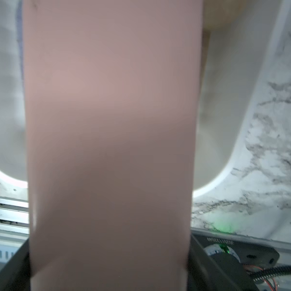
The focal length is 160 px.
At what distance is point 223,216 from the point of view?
29.6 centimetres

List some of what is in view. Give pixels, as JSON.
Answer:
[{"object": "smooth pink rectangular case", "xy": [109, 126]}]

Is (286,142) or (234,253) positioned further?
(286,142)

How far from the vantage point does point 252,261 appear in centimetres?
32.3

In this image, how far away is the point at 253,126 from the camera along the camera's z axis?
0.838ft

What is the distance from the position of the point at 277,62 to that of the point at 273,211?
0.682 feet

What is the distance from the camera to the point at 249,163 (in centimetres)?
27.3

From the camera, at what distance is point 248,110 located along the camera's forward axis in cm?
16.2

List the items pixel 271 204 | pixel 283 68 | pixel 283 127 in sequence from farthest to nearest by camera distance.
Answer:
pixel 271 204
pixel 283 127
pixel 283 68

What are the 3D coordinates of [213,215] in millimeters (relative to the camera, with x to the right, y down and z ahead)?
(103, 103, 292)

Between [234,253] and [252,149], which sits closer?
[234,253]

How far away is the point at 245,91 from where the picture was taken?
16.1cm

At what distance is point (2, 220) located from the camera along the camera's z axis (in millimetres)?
223

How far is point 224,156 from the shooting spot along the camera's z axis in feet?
0.57

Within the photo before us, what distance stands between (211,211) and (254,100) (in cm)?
18.5

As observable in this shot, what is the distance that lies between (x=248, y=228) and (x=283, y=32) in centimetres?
26.2

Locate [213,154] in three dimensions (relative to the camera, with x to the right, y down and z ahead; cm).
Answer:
(6.5, 0.8, 18.3)

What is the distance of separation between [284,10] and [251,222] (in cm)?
27.2
